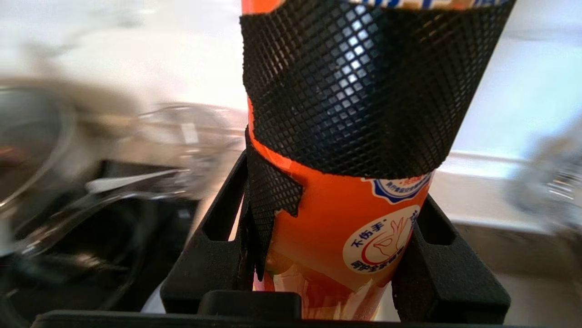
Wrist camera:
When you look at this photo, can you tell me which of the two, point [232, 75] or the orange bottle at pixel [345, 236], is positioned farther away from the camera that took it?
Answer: Point [232, 75].
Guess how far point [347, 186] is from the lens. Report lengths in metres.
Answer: 0.069 metres.
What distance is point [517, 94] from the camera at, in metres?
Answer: 0.401 metres.
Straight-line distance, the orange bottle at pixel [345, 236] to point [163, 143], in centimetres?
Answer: 51.1 centimetres.
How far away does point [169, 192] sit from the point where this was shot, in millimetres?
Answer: 482 millimetres.
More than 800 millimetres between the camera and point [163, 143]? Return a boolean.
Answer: False
